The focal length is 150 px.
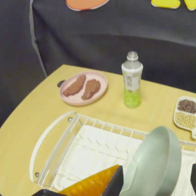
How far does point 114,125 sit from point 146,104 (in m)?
0.179

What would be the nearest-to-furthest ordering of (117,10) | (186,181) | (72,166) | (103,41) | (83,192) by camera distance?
(83,192) → (186,181) → (72,166) → (117,10) → (103,41)

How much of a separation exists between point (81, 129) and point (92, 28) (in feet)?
1.768

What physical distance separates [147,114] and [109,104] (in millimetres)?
148

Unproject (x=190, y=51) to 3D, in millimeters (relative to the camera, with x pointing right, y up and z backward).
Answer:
(362, 237, -487)

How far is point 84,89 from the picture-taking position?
621mm

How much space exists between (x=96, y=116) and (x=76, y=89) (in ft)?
0.620

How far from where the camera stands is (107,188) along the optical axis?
0.309 feet

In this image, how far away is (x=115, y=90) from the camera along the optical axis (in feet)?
1.990

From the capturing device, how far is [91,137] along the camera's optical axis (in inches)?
16.97

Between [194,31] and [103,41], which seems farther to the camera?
[103,41]

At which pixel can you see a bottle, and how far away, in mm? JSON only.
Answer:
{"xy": [132, 80], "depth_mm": 419}

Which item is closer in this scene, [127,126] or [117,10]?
[127,126]

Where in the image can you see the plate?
[151, 175]

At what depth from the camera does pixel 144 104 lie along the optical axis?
0.515 m

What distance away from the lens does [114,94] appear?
0.583m

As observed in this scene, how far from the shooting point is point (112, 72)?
0.793 meters

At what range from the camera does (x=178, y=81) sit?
61.8cm

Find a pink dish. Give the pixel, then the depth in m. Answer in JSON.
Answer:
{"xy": [83, 87], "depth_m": 0.635}

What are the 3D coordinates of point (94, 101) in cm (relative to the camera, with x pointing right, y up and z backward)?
(-1.2, -1.5, -57.0)

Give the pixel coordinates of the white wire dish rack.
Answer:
(70, 148)
